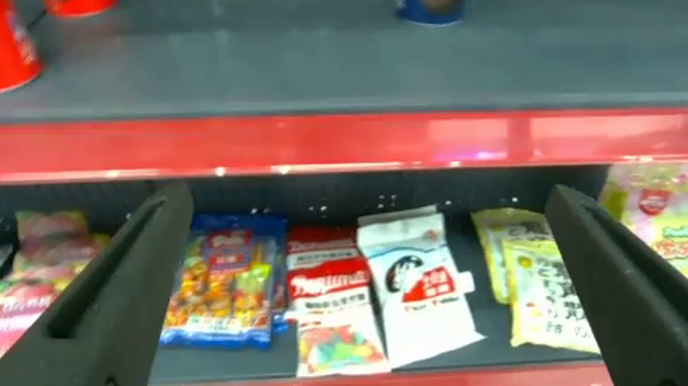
Relative to the camera, the point at [254, 232] sits at a depth of 0.75 metres.
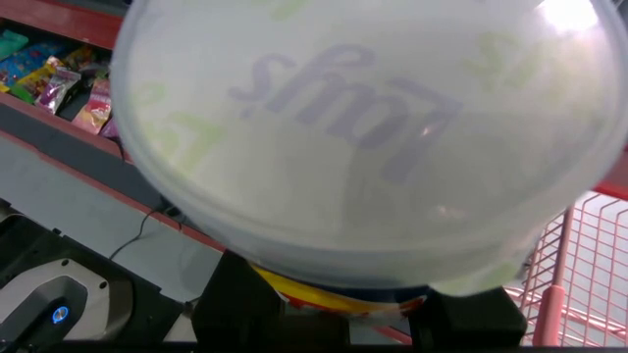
Relative to the camera, the point at [54, 151] sits at a depth of 1.38 metres.
